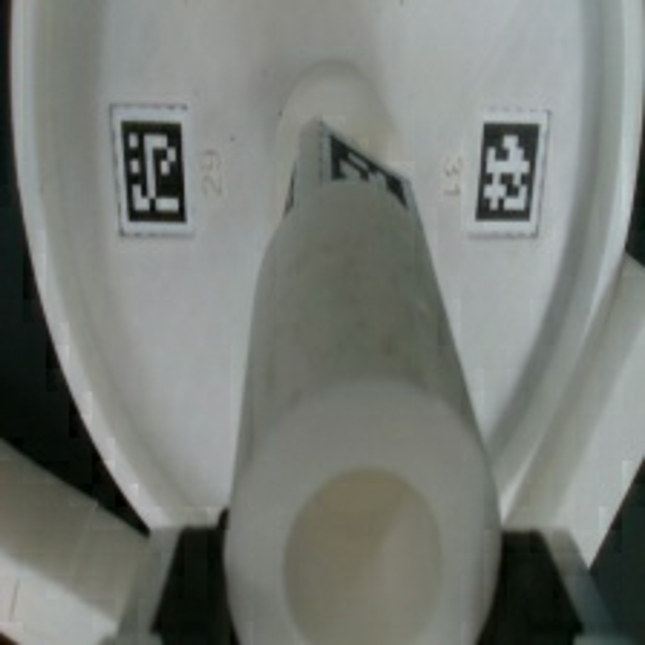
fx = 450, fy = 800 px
Input: how far away is pixel (603, 479) from the camera in this shot
Round it.
Output: 16 cm
Input: Pixel (73, 387) is how far from the camera? Round it.
Output: 16 cm
Input: How far off is pixel (609, 205) from whoever took this picture? Round it.
Output: 16 cm
Input: Can you tell how far pixel (390, 56) is from the camera? Round it.
Output: 15 cm
Input: Camera distance of pixel (136, 292)? Round it.
Output: 17 cm
Input: Tell me the distance from the viewpoint to pixel (154, 398). Round it.
Output: 17 cm
Input: Let me know the depth of pixel (96, 76). Round it.
Output: 15 cm
